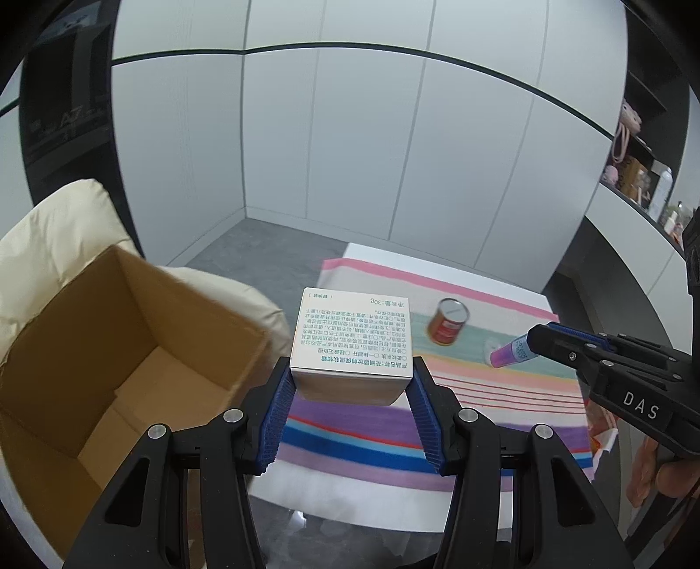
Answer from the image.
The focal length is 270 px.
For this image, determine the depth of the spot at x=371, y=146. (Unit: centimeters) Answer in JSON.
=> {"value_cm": 107.5}
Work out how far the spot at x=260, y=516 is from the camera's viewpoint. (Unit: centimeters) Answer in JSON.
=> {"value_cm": 51.8}
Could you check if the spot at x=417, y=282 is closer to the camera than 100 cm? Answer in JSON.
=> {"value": true}
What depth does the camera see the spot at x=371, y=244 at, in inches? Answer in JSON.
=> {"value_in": 56.0}
